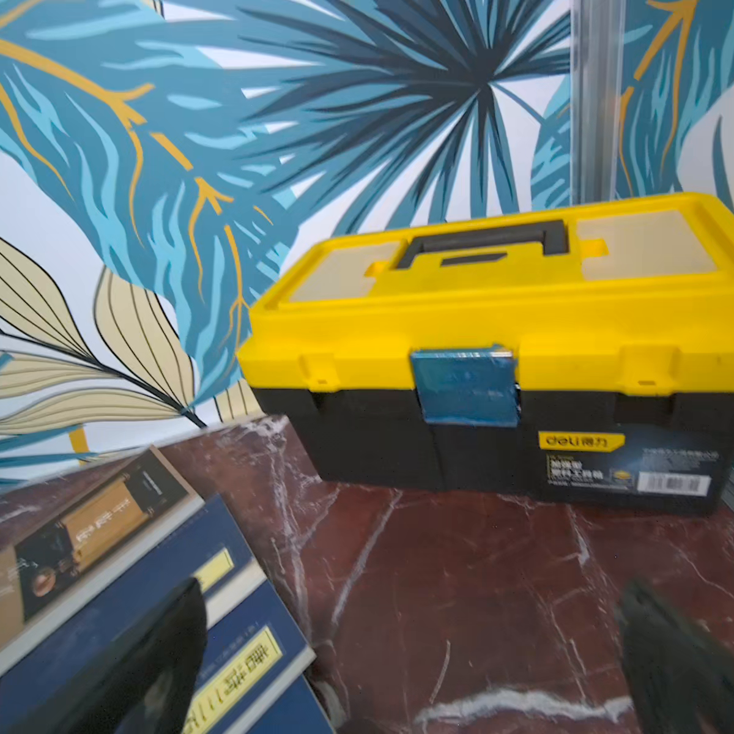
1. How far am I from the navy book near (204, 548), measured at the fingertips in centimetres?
32.9 centimeters.
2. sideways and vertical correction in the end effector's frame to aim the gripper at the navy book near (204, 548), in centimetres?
Left: 17.7 centimeters and down: 20.5 centimeters.
